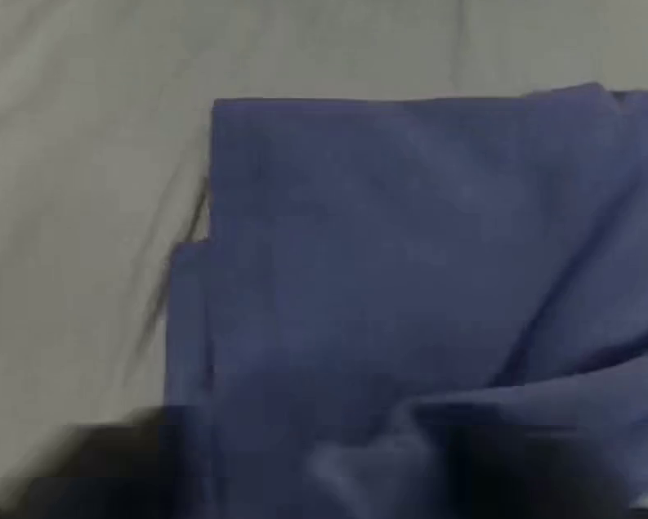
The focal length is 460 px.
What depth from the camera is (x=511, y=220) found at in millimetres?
178

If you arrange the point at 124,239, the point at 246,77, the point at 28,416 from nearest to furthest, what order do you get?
the point at 28,416 → the point at 124,239 → the point at 246,77

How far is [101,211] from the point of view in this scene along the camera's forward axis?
0.16m

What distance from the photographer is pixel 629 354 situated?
15.5 centimetres

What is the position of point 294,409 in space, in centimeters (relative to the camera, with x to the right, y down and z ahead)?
(-0.9, 4.9, 14.7)

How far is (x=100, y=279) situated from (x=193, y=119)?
77 mm

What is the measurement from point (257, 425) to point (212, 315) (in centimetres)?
4.1

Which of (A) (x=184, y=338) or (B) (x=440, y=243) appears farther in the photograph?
(B) (x=440, y=243)

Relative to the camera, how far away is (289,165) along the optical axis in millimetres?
183

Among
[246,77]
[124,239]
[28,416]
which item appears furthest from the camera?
[246,77]

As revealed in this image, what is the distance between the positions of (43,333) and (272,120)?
12.3 centimetres

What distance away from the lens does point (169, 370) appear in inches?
5.70

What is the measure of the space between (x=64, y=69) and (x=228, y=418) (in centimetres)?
18.3

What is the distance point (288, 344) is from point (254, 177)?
2.61 inches

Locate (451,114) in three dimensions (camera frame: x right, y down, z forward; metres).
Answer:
(0.058, -0.065, 0.199)

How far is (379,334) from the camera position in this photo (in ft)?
0.52

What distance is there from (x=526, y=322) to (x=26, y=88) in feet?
0.82

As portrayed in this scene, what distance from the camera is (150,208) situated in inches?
6.51

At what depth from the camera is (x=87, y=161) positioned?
17.3 cm

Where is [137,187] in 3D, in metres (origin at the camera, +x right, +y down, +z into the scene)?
(-0.072, -0.027, 0.169)

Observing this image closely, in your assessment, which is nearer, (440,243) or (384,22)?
(440,243)

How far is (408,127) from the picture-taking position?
7.55 inches
